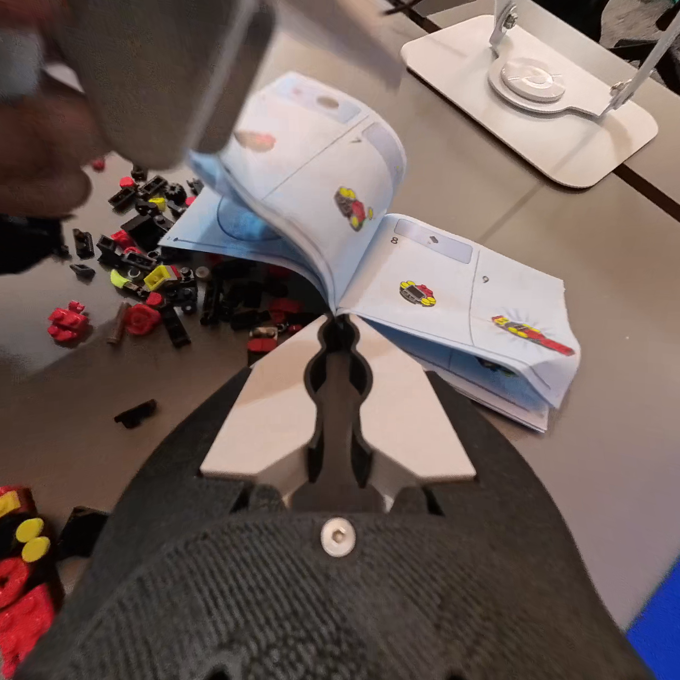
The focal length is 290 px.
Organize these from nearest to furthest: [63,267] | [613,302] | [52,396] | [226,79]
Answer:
1. [226,79]
2. [52,396]
3. [63,267]
4. [613,302]

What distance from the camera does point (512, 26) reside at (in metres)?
0.285

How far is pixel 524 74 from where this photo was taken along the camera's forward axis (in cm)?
27.0

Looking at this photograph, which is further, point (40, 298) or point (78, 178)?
point (40, 298)

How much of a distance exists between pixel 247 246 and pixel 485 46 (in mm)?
355

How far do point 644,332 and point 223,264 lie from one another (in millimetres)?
280

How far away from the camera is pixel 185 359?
0.158m

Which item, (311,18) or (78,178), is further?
(78,178)

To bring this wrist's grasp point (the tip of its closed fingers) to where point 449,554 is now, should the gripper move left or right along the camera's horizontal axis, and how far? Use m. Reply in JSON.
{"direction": "right", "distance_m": 0.018}

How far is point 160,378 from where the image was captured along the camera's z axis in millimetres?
153

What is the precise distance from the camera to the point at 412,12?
0.320 meters

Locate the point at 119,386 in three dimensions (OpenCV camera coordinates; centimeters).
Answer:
(-11.5, 2.4, 14.9)

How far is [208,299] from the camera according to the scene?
164 millimetres

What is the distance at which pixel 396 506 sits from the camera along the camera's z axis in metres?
0.058

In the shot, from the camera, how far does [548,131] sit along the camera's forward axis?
0.257m

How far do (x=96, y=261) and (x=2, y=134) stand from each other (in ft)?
0.367

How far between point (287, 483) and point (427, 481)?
3.3 cm

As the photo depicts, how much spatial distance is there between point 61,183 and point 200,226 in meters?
0.076

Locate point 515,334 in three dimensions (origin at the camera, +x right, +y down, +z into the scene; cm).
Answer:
(10.1, -0.3, 16.5)

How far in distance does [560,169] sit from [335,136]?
0.693ft

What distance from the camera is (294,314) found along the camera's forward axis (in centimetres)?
16.8

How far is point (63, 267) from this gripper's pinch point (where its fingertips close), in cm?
16.8

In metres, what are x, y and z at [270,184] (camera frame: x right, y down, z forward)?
(-0.032, -0.072, 0.131)

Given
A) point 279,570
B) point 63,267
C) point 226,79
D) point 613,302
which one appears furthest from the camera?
point 613,302

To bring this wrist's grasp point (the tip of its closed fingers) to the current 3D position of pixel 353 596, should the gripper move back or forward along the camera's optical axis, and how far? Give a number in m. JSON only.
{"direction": "back", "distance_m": 0.109}

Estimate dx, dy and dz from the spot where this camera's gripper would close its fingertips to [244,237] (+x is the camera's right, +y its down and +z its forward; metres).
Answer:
(-0.054, -0.043, 0.008)

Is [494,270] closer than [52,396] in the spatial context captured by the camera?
No
